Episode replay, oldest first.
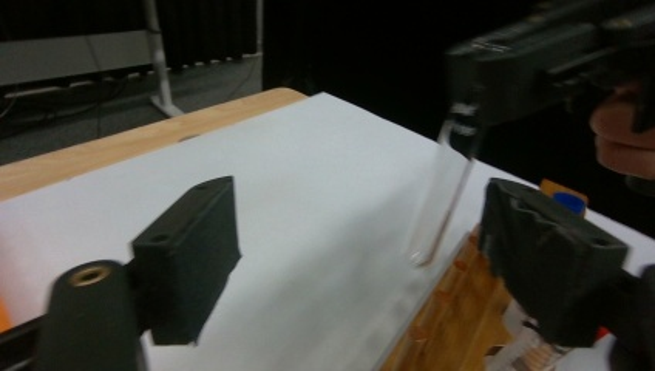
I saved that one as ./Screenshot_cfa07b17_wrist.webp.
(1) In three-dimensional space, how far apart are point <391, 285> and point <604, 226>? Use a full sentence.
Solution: Measured point to point, point <391, 285> and point <604, 226> are 29.2 cm apart.
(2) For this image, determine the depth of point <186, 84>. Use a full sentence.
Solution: The range from the camera to point <186, 84> is 203.7 cm.
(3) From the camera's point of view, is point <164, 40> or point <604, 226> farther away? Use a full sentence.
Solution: Depth comparison of point <604, 226> and point <164, 40>: the farther is point <164, 40>.
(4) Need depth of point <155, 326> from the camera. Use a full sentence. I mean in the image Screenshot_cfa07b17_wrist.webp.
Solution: The depth of point <155, 326> is 7.0 cm.
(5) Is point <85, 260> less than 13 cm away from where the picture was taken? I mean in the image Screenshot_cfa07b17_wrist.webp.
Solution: nope
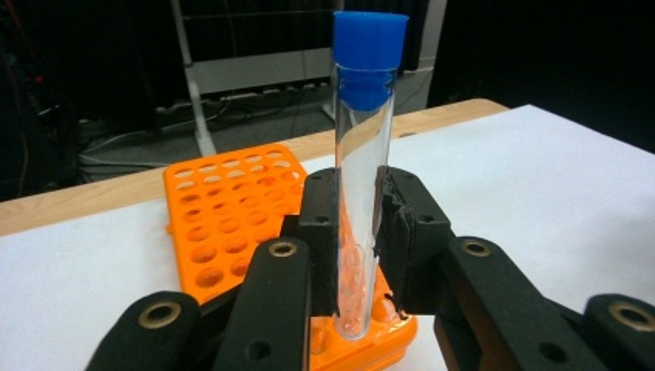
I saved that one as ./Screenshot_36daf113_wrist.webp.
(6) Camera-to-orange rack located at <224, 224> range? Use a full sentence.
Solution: The orange rack located at <224, 224> has a depth from the camera of 26.4 cm.
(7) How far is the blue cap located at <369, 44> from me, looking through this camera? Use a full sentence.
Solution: The distance from the camera to the blue cap located at <369, 44> comes out to 6.1 cm.
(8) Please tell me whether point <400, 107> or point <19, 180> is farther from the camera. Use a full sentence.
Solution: Of the pair point <400, 107> and point <19, 180>, the one farther out is point <400, 107>.
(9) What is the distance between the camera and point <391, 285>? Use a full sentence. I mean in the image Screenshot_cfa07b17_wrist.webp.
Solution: From the lens, point <391, 285> is about 28.4 cm away.
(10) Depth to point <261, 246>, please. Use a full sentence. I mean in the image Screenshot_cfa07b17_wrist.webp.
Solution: Looking through the camera, point <261, 246> is about 29.9 cm away.
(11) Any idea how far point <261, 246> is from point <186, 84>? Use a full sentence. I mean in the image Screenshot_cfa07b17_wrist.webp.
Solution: Going straight from point <261, 246> to point <186, 84> covers 203.0 cm.
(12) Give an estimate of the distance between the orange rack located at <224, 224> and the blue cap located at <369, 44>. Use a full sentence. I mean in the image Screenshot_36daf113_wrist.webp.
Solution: The orange rack located at <224, 224> and the blue cap located at <369, 44> are 22.8 cm apart.
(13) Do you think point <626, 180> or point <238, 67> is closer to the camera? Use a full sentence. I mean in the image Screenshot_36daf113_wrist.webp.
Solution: Of point <626, 180> and point <238, 67>, nearest the camera position is point <626, 180>.
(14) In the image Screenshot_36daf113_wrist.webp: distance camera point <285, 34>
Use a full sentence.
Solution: The distance from the camera to point <285, 34> comes out to 189.8 cm.
